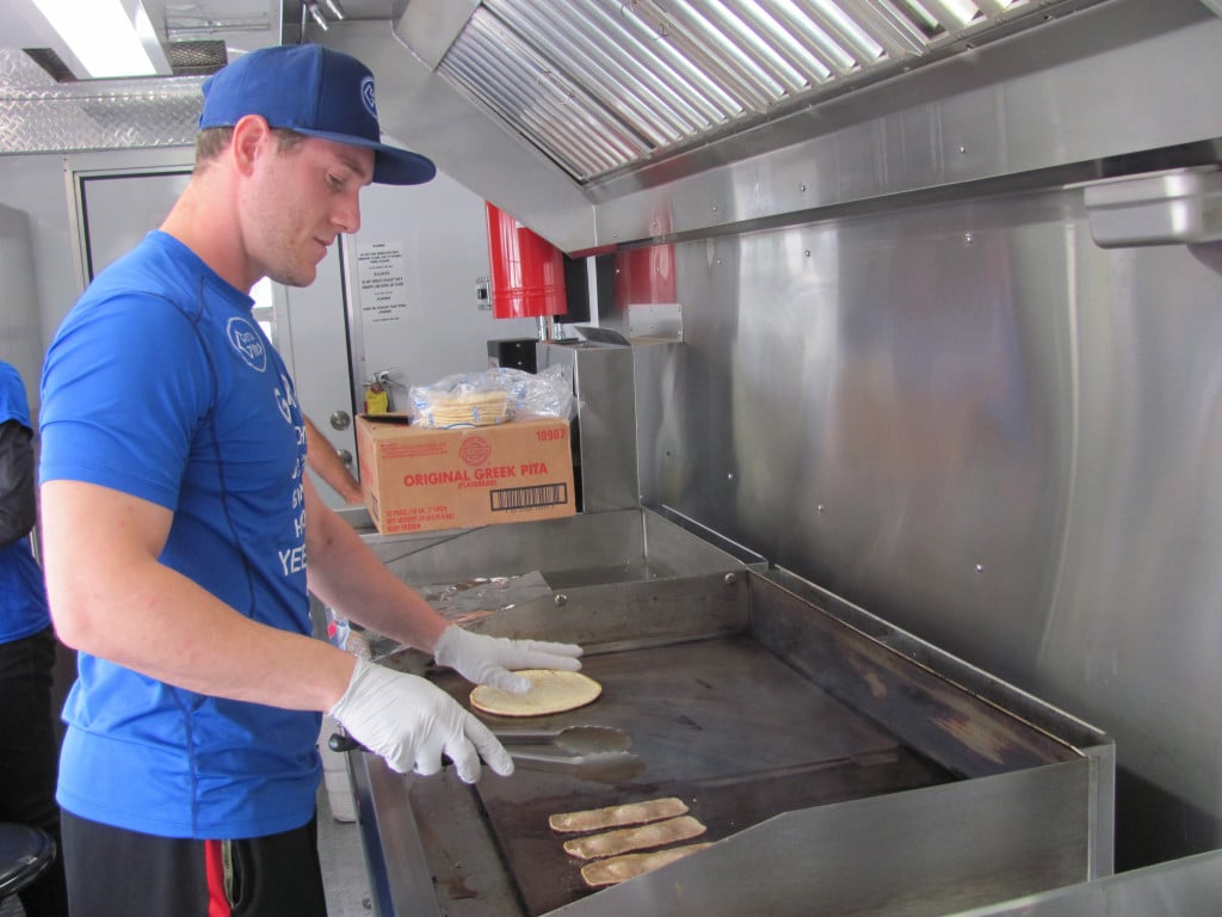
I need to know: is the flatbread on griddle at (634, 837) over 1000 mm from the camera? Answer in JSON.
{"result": true}

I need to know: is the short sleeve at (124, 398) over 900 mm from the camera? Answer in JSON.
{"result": true}

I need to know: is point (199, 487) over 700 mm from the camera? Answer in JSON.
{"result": true}

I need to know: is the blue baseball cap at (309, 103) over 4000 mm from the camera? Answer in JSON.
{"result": false}

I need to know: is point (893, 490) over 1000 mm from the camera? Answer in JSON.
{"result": true}

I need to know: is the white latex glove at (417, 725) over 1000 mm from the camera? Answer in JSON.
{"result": true}

